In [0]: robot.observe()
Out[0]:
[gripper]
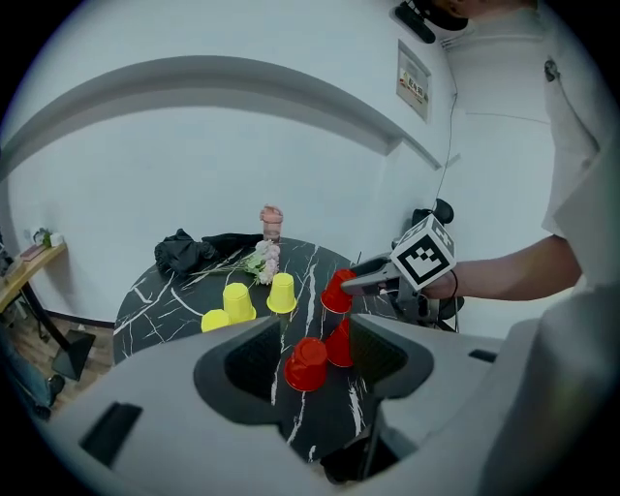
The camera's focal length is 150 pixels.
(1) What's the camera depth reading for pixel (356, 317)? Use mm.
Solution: 101
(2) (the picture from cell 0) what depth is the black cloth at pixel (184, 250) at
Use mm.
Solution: 367
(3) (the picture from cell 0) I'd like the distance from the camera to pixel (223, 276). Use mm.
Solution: 400
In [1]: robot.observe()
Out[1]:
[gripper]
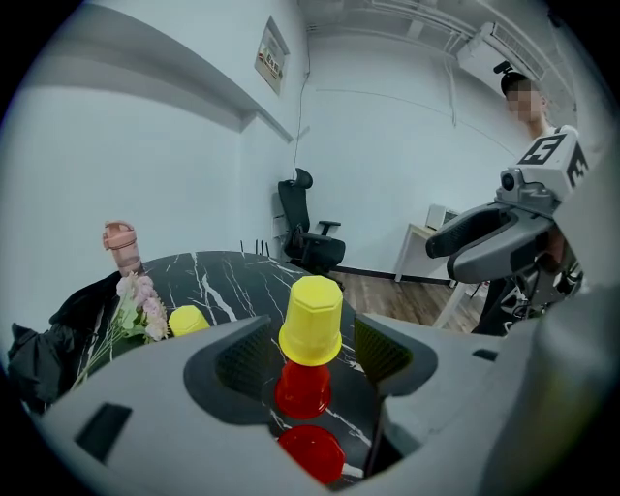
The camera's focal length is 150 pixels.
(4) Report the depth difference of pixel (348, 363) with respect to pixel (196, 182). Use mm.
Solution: -379
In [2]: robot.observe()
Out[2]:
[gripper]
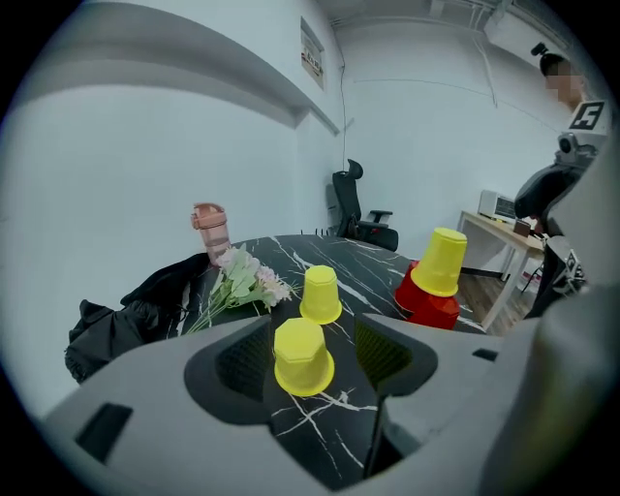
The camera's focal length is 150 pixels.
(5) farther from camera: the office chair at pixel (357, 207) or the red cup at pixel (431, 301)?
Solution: office chair
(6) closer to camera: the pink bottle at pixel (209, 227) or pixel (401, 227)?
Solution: pink bottle at pixel (209, 227)
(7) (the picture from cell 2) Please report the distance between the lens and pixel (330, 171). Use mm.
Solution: 1306
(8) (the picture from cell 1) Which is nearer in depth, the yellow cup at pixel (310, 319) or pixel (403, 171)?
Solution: yellow cup at pixel (310, 319)
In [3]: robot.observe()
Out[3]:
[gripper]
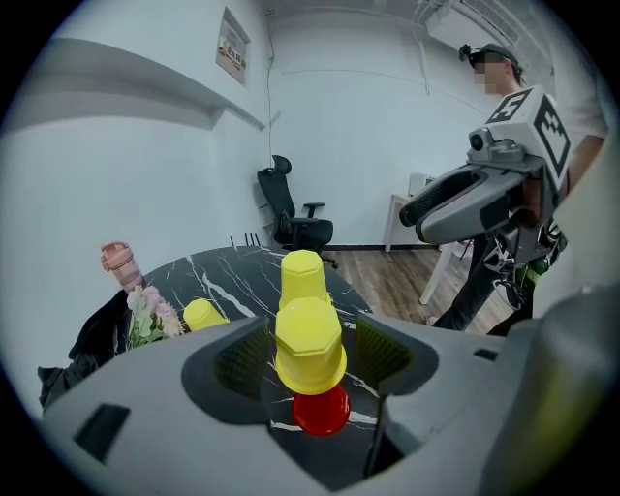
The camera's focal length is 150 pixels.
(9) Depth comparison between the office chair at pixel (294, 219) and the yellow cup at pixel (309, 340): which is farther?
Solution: office chair
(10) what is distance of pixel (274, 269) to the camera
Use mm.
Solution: 410
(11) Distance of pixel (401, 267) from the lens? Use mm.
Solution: 1503
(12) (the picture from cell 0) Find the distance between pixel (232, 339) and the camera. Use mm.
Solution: 67
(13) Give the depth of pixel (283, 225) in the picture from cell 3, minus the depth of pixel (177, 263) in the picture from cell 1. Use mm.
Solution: 882
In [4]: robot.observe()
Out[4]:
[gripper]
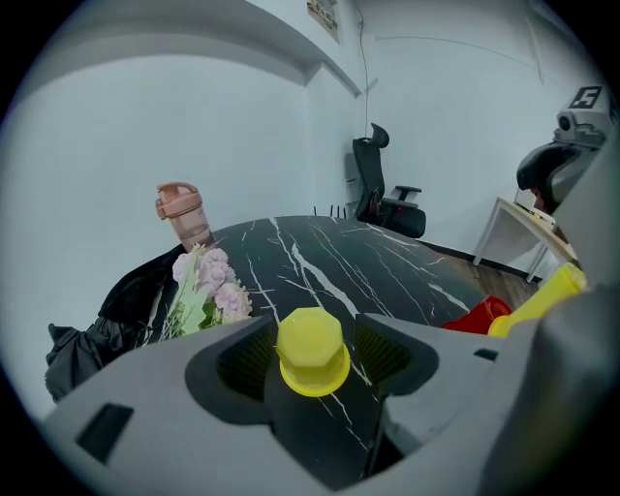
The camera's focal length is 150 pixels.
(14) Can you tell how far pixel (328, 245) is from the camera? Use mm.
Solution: 320
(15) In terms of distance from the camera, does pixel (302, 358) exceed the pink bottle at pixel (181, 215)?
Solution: no
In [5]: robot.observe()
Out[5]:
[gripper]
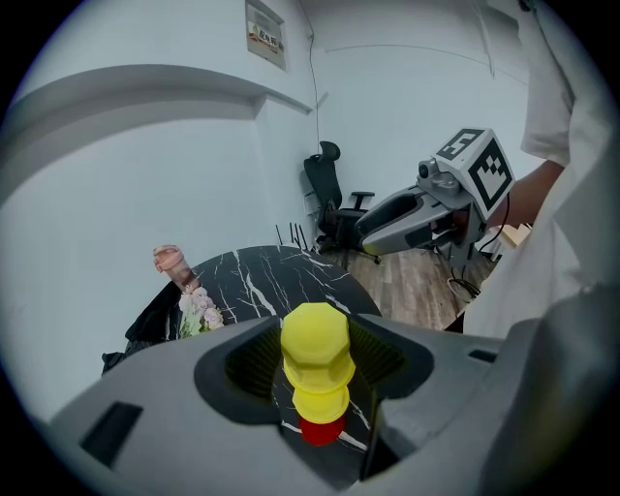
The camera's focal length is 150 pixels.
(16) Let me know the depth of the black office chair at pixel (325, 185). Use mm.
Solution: 1234
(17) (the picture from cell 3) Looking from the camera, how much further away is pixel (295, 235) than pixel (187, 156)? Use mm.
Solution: 634
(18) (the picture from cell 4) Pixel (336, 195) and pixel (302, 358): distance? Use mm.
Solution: 1108
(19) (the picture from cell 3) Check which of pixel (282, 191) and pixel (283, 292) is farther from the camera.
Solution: pixel (282, 191)
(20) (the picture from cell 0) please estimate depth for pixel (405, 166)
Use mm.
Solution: 870
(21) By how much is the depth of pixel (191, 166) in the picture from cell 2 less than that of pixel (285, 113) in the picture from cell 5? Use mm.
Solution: 451
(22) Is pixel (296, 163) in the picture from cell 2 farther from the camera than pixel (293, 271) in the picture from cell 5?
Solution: yes
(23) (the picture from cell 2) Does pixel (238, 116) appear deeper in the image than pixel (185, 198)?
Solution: yes
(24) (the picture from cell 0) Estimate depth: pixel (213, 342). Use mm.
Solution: 61
